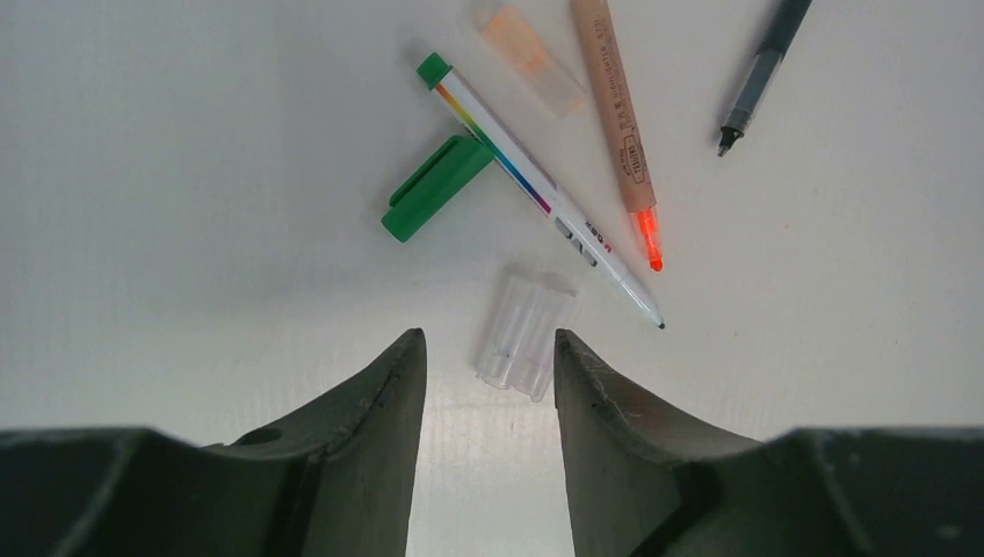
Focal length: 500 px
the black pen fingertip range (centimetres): 16.1
